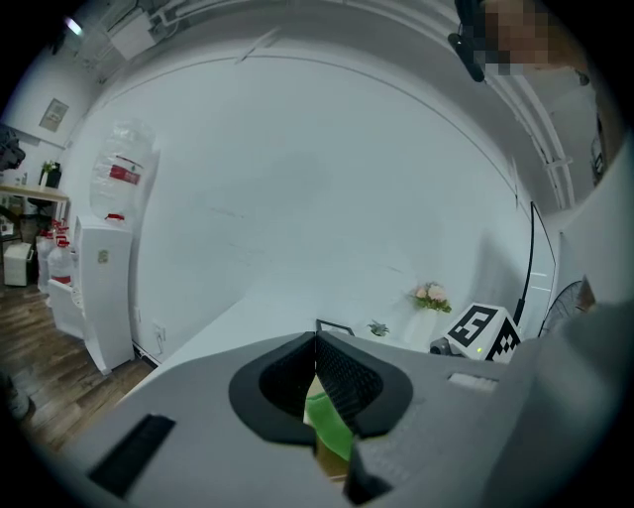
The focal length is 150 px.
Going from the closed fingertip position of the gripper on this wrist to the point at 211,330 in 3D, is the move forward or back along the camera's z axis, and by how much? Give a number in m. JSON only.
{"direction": "forward", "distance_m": 0.203}

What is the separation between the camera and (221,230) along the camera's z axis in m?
0.554

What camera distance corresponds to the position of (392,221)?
60.1cm

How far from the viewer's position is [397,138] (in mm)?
595

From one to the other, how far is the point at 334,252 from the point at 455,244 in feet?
2.216

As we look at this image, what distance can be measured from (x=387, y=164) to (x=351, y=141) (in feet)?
0.650

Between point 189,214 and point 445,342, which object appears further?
point 189,214

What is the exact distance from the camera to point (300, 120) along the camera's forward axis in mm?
560

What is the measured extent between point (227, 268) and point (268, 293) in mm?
202

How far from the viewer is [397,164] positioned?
0.597 meters

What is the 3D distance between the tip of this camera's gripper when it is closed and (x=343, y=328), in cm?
54.2

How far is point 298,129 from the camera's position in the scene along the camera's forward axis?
561mm

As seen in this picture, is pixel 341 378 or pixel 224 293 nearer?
pixel 341 378

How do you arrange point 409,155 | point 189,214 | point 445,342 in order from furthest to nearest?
1. point 409,155
2. point 189,214
3. point 445,342

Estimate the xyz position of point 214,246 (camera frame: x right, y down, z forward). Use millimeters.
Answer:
(-430, -29, 554)

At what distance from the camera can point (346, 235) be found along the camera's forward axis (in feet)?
1.930

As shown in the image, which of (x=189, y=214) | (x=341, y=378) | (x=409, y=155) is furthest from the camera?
(x=409, y=155)

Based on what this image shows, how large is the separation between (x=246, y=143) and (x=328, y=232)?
21.80 inches

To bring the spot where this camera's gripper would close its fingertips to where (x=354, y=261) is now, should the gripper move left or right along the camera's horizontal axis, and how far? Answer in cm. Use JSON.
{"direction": "right", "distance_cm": 14.1}

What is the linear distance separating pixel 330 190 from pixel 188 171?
2.253 ft

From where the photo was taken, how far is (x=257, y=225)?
0.564m

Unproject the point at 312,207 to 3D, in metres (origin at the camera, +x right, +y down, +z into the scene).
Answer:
(-0.019, -0.181, 0.576)

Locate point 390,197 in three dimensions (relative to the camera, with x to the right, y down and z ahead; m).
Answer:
(0.324, -0.245, 0.598)

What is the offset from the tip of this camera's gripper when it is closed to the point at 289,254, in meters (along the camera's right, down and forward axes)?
(-0.115, -0.050, 0.466)

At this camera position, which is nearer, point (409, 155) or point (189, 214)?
point (189, 214)

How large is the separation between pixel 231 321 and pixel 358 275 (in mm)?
487

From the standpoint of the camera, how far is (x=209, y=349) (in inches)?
10.00
